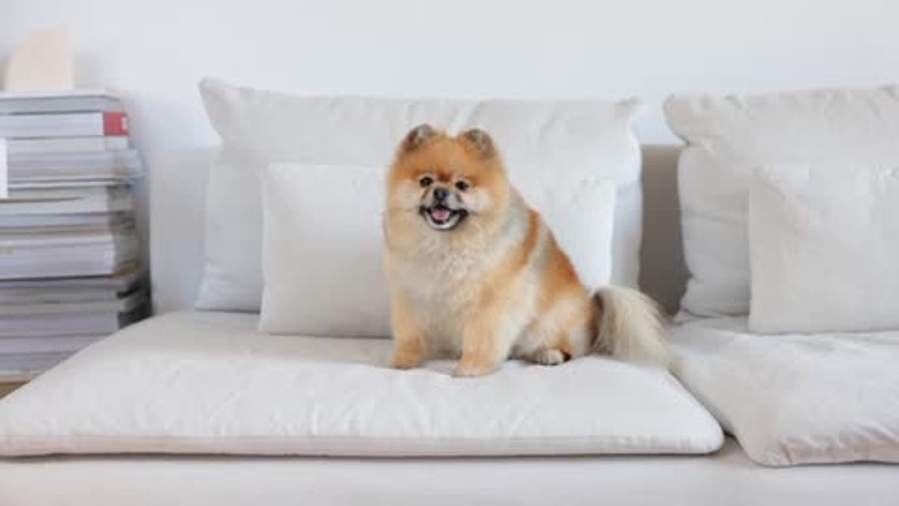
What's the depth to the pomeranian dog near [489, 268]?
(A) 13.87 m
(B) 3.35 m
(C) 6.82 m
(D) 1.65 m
D
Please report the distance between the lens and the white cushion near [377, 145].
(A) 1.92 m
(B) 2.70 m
A
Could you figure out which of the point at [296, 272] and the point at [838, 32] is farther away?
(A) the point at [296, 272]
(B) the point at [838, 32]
B
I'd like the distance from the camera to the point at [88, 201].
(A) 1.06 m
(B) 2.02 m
B
